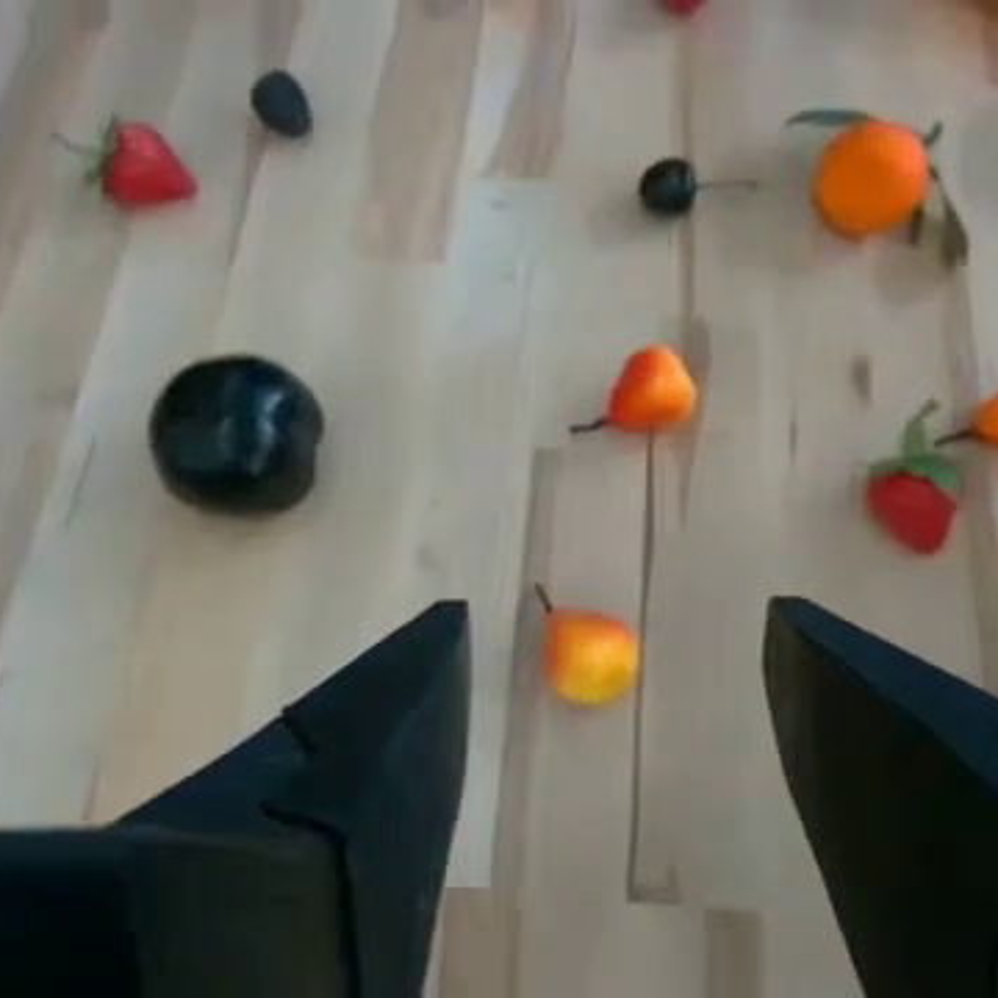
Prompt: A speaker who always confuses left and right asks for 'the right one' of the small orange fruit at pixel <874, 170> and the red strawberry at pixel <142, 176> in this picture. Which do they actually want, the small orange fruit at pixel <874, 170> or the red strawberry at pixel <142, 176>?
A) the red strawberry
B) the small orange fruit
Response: A

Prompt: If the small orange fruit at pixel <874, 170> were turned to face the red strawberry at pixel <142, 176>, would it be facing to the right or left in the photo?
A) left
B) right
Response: A

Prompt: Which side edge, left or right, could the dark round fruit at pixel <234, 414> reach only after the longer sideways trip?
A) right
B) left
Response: A

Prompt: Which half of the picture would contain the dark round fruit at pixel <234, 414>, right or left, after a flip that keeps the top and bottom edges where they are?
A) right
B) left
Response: A

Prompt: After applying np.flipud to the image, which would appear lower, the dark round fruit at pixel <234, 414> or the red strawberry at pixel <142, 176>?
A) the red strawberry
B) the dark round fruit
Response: A

